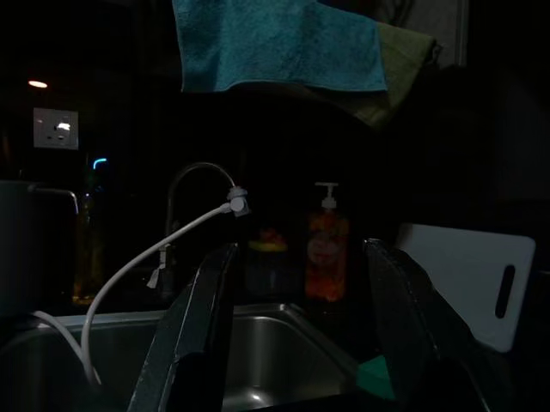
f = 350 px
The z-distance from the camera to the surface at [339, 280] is 788 millimeters.
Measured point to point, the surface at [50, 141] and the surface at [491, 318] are 931 millimeters apart.
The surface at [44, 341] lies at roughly 619 millimeters from the camera.
